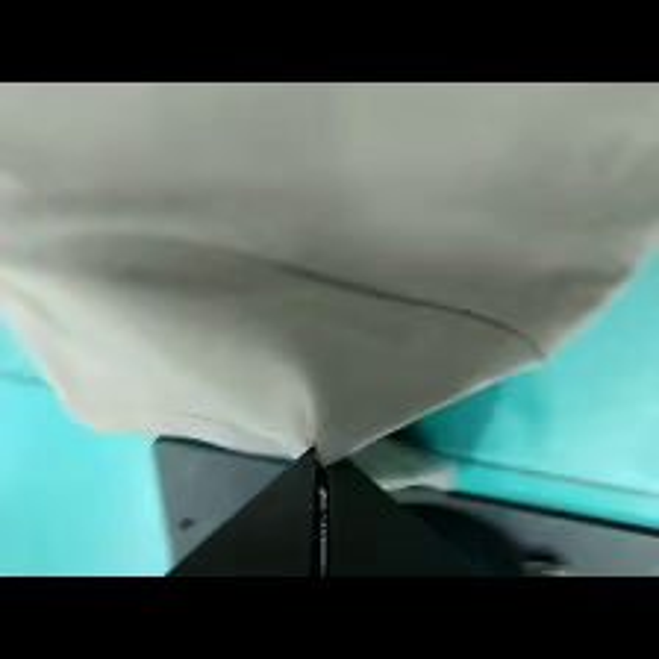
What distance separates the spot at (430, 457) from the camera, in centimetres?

approx. 29.1 cm

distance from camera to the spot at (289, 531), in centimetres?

approx. 11.9 cm

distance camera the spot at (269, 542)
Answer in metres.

approx. 0.115 m

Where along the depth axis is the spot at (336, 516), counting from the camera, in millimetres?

approx. 141 mm

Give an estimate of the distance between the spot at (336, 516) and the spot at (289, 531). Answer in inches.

approx. 1.0 in

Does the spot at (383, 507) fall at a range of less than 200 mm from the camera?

yes

